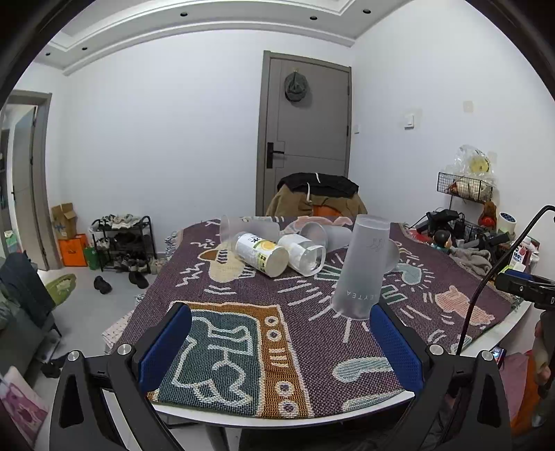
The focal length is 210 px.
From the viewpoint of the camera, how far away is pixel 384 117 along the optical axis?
1.294 meters

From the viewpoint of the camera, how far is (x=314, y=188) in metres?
1.302

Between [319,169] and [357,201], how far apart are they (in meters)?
0.830

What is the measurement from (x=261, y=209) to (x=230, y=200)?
302 millimetres

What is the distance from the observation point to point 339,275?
1.462 ft

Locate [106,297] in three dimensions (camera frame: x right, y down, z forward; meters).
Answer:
(-1.452, 0.470, 1.317)

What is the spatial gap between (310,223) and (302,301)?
8.46 inches

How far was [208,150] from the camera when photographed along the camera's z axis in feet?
5.565

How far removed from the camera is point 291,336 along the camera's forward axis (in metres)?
0.272

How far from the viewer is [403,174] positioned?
121.9 cm

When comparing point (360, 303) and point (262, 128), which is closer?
point (360, 303)

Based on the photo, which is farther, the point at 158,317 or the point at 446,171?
the point at 446,171

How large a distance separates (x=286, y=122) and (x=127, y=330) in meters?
1.926

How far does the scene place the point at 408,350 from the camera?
0.216 feet

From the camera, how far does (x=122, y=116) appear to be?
1355 millimetres

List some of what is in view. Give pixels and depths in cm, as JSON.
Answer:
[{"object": "tall frosted plastic cup", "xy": [363, 265], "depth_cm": 29.2}, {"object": "shoe rack", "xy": [121, 243], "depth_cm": 160.2}]

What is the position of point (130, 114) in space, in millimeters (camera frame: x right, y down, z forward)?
(-1391, -1186, 1376)
